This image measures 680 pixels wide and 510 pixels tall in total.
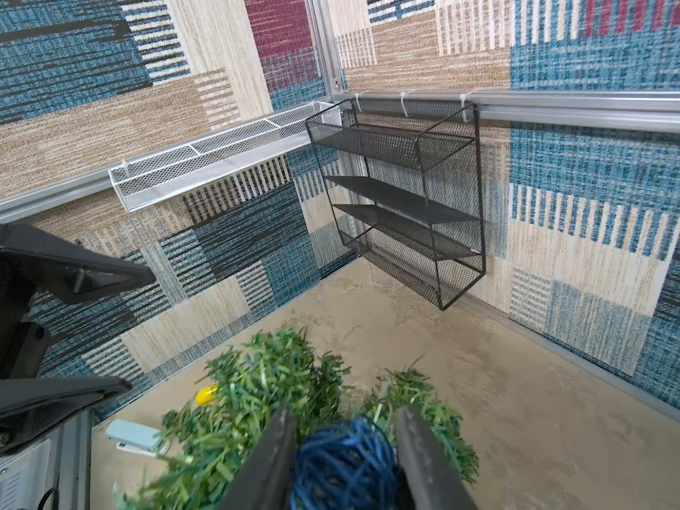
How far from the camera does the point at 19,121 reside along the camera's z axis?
1.681ft

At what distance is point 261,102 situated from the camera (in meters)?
0.70

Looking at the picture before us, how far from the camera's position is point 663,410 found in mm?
453

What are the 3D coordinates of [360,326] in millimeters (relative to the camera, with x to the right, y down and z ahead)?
(45, 142, 707)

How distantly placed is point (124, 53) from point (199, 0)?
0.525 ft

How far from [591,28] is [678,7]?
0.07m

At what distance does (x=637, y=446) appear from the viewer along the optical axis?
16.76 inches

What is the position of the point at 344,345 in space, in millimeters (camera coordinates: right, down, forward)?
(10, 171, 677)

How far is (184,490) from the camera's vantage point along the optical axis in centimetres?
14.9

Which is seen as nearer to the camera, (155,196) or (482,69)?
(482,69)

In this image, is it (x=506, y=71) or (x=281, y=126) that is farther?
(x=281, y=126)

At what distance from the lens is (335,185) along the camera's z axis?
0.88 metres

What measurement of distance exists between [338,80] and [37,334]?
0.70 meters

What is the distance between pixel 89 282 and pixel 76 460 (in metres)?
0.57

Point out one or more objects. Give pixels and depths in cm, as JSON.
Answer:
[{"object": "pale blue stapler", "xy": [136, 436], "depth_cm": 56.9}]

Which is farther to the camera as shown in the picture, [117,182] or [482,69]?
[117,182]

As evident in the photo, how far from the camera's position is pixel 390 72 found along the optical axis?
0.62m

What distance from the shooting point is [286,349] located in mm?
192
